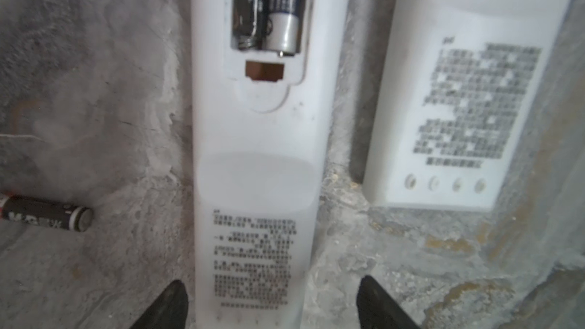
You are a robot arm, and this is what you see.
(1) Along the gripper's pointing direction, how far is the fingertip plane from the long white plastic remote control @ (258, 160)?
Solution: Approximately 0.5 inches
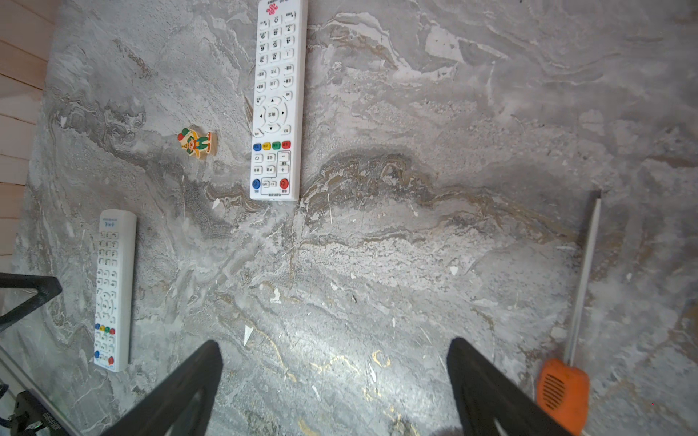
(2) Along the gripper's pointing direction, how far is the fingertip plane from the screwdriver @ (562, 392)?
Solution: Approximately 0.7 inches
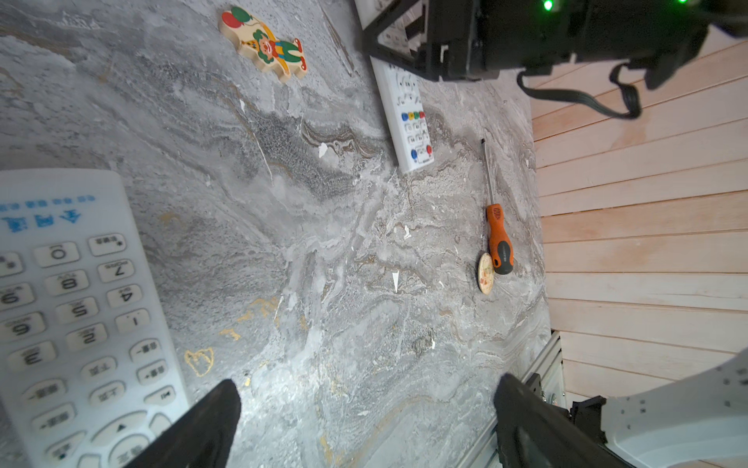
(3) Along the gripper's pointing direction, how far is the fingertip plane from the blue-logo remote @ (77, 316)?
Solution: Approximately 0.7 inches
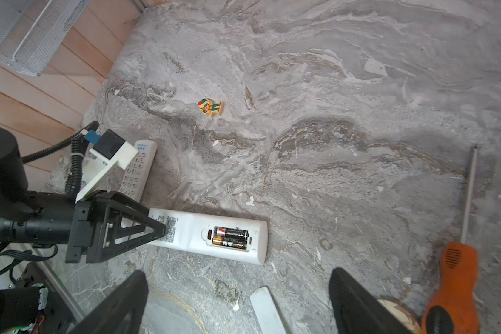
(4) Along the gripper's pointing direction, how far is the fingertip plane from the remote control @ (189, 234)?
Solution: Approximately 5.9 inches
